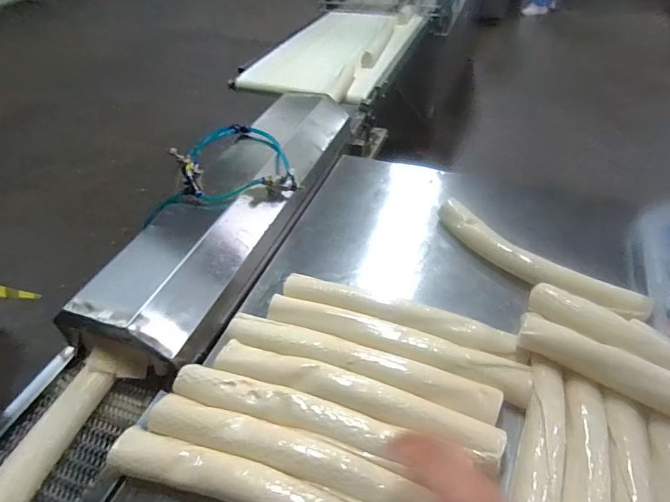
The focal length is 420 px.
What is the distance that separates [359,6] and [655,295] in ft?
5.68

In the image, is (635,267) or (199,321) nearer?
(199,321)

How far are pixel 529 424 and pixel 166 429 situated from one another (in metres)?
0.43

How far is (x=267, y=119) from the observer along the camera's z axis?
905mm

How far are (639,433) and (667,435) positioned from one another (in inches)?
1.13

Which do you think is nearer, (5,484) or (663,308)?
(5,484)

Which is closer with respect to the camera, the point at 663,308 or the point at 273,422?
the point at 273,422

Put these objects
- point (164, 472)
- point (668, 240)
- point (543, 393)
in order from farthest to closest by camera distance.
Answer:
point (668, 240) → point (543, 393) → point (164, 472)

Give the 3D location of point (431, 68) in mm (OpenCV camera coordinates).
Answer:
(431, -814, 1868)

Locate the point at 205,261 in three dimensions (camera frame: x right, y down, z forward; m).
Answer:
(-0.194, 0.015, 0.637)

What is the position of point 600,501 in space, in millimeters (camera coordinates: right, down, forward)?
(278, 262, 436)

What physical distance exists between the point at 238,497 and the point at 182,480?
0.209ft

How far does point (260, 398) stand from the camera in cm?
52.1

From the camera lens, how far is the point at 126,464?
478 mm

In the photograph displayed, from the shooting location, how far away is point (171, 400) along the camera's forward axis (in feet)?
1.72

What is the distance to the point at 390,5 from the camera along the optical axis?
180.9 cm

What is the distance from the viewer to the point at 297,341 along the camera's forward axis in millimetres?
588

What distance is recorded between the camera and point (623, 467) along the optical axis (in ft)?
1.49

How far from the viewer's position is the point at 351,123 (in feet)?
3.58

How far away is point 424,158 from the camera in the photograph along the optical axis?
6.789ft

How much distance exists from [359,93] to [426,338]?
0.83 m

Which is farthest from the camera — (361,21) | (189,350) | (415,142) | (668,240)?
(415,142)

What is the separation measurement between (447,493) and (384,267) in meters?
0.42
